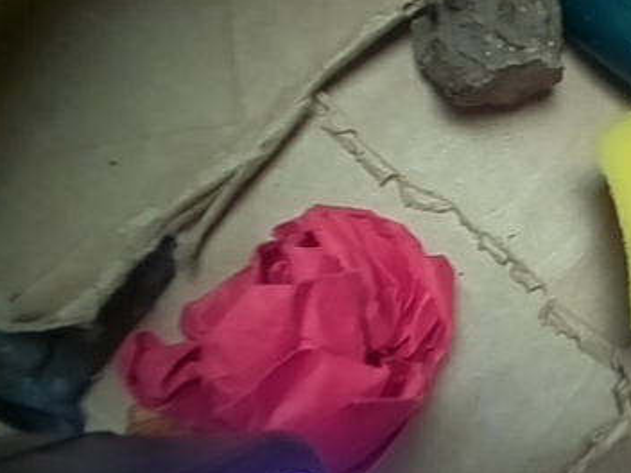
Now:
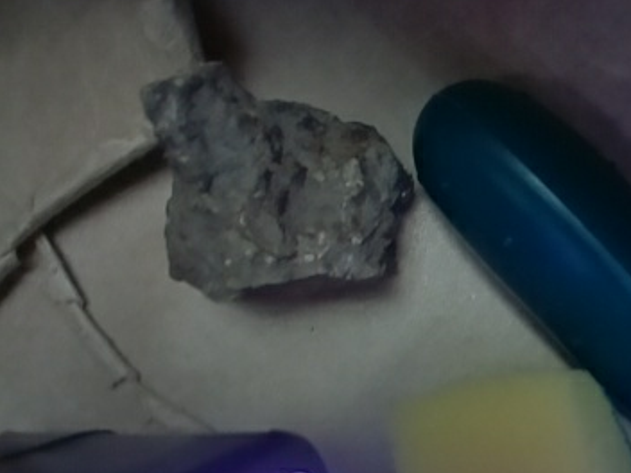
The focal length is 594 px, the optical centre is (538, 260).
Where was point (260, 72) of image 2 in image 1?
out of view
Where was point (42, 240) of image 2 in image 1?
[321, 95]
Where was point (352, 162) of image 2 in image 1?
[538, 2]
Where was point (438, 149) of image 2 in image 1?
out of view
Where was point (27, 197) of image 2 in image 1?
[305, 69]
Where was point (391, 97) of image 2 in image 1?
out of view
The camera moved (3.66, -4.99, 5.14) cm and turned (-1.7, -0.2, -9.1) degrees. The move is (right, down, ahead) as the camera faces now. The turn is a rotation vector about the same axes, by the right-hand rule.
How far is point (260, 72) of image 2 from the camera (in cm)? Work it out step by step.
Match in image 1: out of view, so can't triangulate
Depth by eye ≈ 9.9 cm
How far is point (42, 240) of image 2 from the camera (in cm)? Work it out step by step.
Match in image 1: (321, 95)
Lens distortion: too large to triangulate
Depth by eye ≈ 9.3 cm
